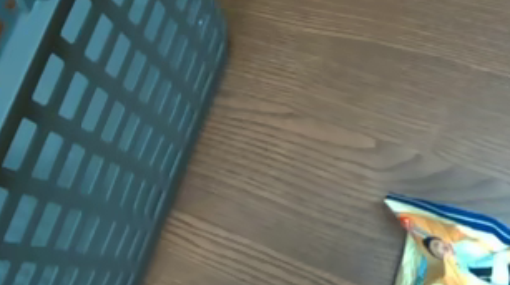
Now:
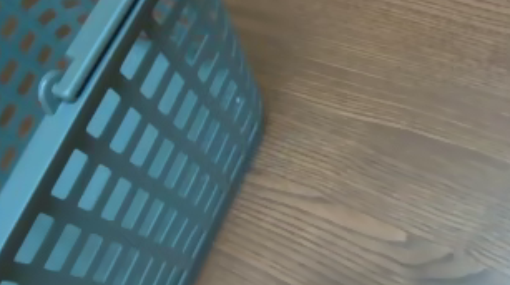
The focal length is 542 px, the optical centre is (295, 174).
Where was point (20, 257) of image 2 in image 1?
[8, 163]
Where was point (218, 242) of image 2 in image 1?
[192, 165]
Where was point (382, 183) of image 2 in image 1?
[349, 94]
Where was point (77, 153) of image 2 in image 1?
[53, 58]
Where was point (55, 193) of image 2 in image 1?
[36, 98]
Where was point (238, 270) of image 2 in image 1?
[214, 190]
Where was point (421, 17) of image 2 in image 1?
out of view
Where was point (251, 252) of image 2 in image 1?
[226, 171]
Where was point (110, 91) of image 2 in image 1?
out of view
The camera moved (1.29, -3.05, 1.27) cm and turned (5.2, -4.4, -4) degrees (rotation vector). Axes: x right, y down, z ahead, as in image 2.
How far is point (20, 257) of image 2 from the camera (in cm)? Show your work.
Same point in image 1: (8, 163)
Lens distortion: small
Without the rotation = (8, 163) rotated by (-5.2, 4.4, 4) degrees = (59, 194)
Disparity in y = 194 - 257 = -63 px
Pixels from centre = 194 - 174 = 20 px
Depth = (focal length · move down - pixels from centre · move ahead) / disparity = (542 · (-3.05) - 20 · 1.27) / (-63) = (-1653.1 - 25.4) / (-63) = -1678.5 / (-63) = 26.6 cm
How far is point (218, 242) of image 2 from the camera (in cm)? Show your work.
Same point in image 1: (192, 165)
Lens distortion: small
Without the rotation = (192, 165) rotated by (-5.2, 4.4, 4) degrees = (234, 208)
Disparity in y = 208 - 242 = -34 px
Pixels from centre = 208 - 174 = 34 px
Depth = (focal length · move down - pixels from centre · move ahead) / disparity = (542 · (-3.05) - 34 · 1.27) / (-34) = (-1653.1 - 43.18) / (-34) = -1696.28 / (-34) = 49.9 cm
